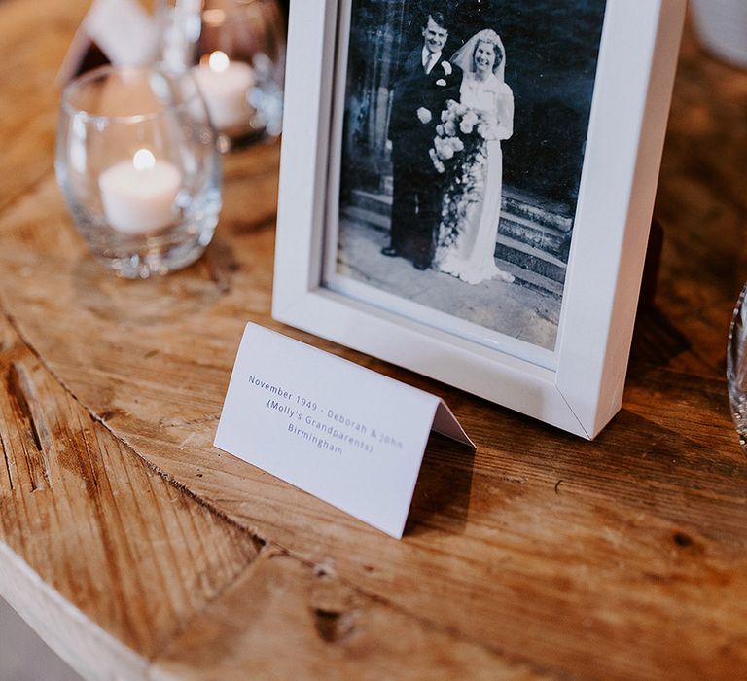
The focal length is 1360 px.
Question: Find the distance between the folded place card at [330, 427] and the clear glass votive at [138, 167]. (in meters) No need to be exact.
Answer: Best guess: 0.19 meters.

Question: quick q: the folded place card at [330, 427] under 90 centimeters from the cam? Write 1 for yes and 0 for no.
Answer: 1

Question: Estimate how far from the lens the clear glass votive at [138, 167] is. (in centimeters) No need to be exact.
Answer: Its depth is about 63 centimeters.

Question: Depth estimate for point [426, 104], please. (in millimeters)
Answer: The depth is 528 millimeters.

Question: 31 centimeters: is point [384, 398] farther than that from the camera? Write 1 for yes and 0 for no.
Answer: 1

